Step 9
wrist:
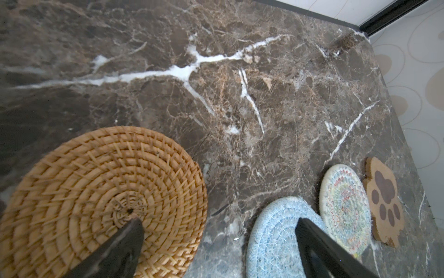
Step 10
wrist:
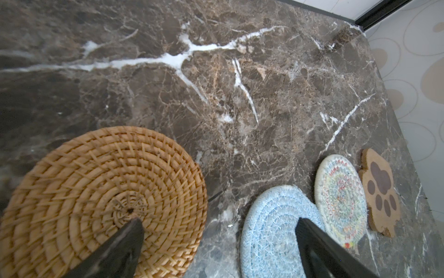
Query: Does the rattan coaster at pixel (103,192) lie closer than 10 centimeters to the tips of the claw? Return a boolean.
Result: True
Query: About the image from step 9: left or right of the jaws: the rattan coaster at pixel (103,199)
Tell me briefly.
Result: For the rattan coaster at pixel (103,199), it's left.
